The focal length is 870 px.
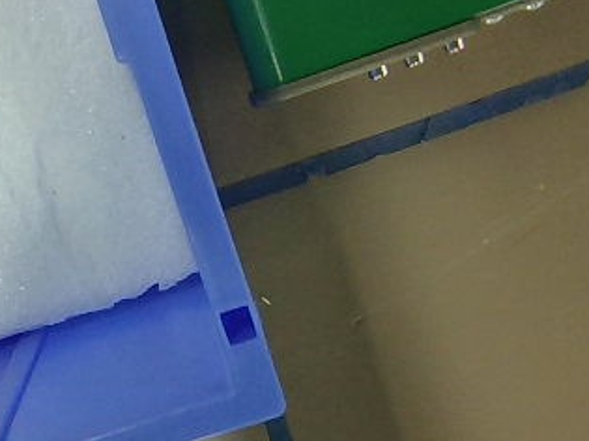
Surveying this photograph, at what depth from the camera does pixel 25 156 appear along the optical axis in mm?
333

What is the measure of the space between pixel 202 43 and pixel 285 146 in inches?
2.25

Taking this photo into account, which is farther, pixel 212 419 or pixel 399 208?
pixel 399 208

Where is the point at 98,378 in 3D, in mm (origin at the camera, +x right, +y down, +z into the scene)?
(-66, 54, 289)

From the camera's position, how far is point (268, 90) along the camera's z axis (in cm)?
30.5

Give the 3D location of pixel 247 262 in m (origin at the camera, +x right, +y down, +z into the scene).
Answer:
(-0.021, 0.019, 0.387)

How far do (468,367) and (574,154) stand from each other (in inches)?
4.21

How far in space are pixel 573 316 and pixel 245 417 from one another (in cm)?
21.7

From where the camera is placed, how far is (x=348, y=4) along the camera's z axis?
11.87 inches

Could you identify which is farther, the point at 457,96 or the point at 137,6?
the point at 457,96

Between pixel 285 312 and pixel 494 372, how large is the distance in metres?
0.10

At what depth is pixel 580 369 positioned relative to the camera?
16.58 inches

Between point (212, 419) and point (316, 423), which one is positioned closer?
point (212, 419)

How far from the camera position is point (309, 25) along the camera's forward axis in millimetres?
300

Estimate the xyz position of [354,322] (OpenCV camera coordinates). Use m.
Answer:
(0.027, 0.046, 0.400)

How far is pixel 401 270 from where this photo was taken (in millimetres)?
399

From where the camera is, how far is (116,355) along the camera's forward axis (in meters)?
0.31

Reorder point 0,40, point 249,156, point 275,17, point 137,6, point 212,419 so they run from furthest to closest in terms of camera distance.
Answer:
1. point 249,156
2. point 0,40
3. point 275,17
4. point 212,419
5. point 137,6

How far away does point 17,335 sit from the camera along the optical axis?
1.164 feet

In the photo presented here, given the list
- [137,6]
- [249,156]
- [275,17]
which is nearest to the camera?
[137,6]

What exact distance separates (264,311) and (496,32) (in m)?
0.16

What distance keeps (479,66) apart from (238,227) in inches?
4.95

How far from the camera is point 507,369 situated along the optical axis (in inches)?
16.36
